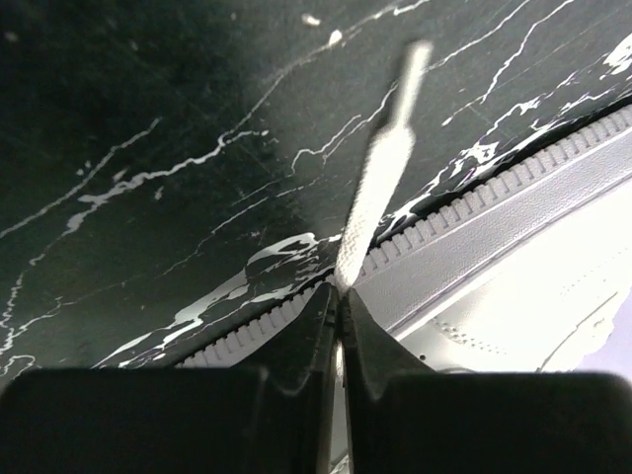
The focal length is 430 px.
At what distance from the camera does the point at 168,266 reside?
94mm

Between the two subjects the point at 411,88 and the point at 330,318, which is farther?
the point at 330,318

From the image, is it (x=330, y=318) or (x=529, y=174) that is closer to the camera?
(x=330, y=318)

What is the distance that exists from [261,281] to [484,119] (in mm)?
78

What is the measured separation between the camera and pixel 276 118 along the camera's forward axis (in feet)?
0.226

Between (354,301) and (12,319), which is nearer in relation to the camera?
(12,319)

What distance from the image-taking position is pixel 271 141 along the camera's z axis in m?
0.073

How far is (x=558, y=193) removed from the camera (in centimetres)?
14.2

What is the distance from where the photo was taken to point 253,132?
0.069 m

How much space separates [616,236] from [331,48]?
14.9cm

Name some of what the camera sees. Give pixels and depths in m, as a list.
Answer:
- ribbed sole (525, 213): 0.142 m

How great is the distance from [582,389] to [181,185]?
6.2cm

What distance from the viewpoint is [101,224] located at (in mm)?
71

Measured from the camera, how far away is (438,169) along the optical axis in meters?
0.120

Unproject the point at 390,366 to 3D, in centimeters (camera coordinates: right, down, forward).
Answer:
(1.4, 2.4, 7.9)

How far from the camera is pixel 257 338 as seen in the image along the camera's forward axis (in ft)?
0.512

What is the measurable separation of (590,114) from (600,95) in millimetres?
13

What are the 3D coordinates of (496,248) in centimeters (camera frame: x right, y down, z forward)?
(6.1, 0.4, 14.0)
